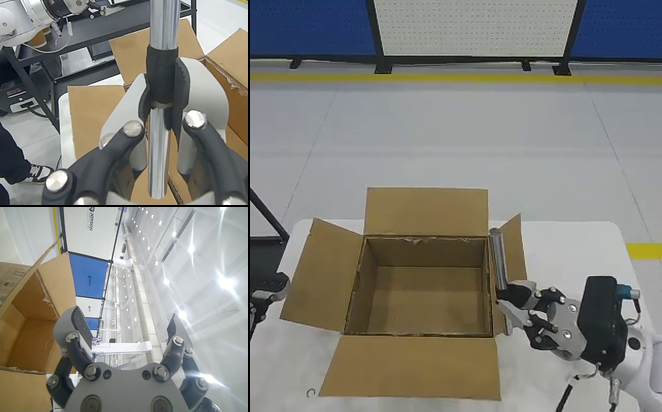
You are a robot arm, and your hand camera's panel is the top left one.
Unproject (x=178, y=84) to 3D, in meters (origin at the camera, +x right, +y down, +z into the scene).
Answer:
(0.028, -0.007, 0.106)

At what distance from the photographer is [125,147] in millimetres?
83

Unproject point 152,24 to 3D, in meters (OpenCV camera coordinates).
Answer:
(0.014, -0.038, 0.100)

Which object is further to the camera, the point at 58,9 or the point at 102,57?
the point at 102,57

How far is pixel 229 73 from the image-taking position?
424mm

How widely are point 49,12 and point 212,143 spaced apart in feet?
1.457

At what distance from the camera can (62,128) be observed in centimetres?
68.1

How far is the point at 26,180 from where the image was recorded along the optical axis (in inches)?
50.15

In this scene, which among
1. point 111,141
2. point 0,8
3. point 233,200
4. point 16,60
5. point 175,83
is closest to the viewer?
point 233,200

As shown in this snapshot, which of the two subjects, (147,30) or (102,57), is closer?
(147,30)

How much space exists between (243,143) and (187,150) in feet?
1.510

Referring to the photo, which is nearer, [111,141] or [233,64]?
[111,141]

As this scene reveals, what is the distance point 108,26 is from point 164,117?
0.802 m

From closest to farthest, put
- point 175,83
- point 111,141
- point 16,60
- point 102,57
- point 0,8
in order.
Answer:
1. point 111,141
2. point 175,83
3. point 0,8
4. point 16,60
5. point 102,57

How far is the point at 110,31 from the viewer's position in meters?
0.814

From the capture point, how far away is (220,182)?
64 millimetres

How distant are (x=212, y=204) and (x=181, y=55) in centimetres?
46.8

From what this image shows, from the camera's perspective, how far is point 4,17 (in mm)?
417

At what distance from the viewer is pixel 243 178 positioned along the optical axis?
0.067 m

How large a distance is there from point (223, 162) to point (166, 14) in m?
0.069

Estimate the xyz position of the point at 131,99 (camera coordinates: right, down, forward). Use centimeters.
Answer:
(0.4, 0.0, 10.5)

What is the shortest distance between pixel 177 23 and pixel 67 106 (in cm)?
68.0

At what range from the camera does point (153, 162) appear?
0.143 meters
